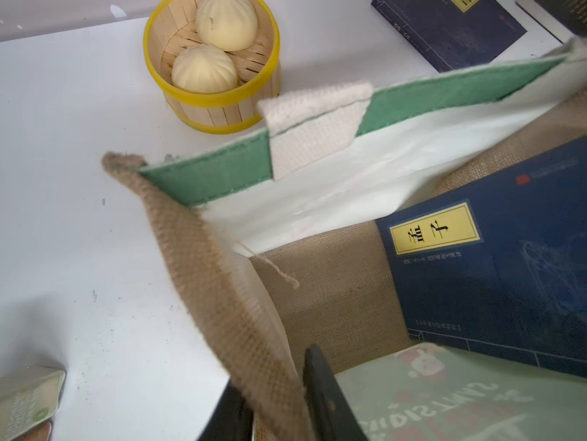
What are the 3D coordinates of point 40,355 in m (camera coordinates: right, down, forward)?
(-0.283, 0.141, 0.260)

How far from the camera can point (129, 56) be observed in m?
0.345

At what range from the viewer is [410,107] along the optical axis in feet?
0.335

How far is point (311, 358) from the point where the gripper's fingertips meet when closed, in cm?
1.6

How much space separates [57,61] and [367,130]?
478 millimetres

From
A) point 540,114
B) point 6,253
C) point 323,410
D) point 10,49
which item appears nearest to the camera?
point 323,410

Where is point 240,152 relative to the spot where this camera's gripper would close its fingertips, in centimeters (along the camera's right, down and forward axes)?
(-1.2, -7.0, -1.5)

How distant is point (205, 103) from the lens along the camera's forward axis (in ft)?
0.893

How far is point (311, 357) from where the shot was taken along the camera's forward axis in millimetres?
88

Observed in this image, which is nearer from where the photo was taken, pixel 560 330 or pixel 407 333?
pixel 560 330

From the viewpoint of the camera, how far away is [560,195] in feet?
0.467

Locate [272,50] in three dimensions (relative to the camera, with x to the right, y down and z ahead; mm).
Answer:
(-25, -186, 285)

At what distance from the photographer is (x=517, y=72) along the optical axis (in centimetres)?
10.5

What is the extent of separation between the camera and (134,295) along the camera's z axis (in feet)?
0.919

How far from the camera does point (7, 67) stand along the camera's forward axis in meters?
0.329

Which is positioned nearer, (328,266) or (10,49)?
(328,266)

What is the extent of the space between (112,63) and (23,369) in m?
0.380

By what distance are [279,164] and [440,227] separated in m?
0.186

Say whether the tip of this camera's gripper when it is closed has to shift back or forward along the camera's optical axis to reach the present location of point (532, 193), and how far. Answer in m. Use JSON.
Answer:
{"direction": "forward", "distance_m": 0.058}

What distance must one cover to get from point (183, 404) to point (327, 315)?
0.180 metres

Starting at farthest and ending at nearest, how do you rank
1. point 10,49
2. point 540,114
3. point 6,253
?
point 10,49
point 6,253
point 540,114

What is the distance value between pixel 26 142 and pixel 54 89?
0.080m

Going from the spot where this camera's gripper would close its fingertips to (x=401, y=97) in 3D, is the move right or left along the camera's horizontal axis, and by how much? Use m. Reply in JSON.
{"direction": "right", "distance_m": 0.045}

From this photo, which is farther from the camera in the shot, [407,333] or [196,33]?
[196,33]

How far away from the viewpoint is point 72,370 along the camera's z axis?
0.260m

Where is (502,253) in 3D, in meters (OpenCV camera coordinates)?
(0.141, 0.021, 0.178)

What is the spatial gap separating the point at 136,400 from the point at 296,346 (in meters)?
0.181
